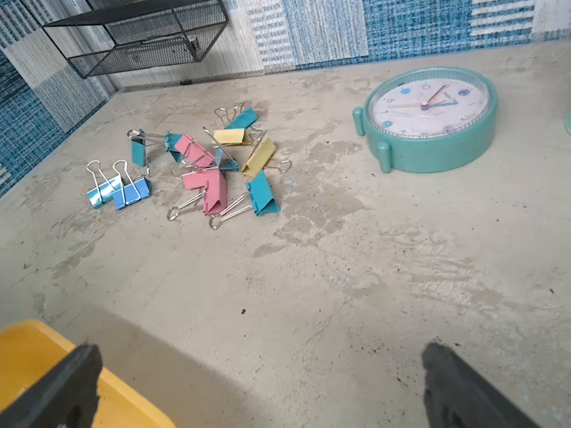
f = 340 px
The lateral move that lines the hand up with the pink clip near (193, 152) is 3.7 in left.
The horizontal offset in the image from the tool tip to the round teal clock near (426, 116) is 6.5 in right.
From the fingertips, the distance to the yellow clip near (264, 150) comes to 13.9 in.
For the fingertips to be even with the round teal clock near (426, 116), the arm must advance 10.7 in.
